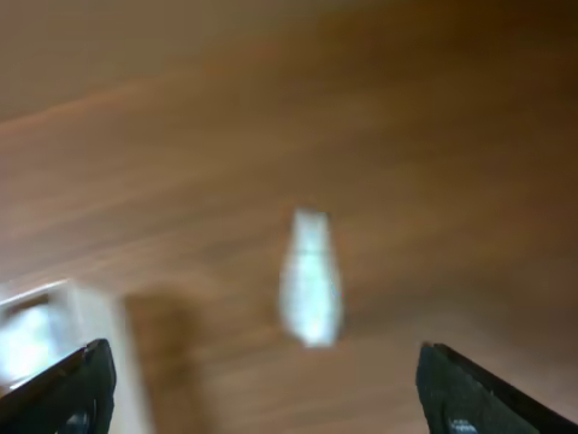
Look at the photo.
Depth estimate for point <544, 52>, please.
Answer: roughly 524 mm
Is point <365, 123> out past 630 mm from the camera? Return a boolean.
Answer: false
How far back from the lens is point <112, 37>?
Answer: roughly 469 mm
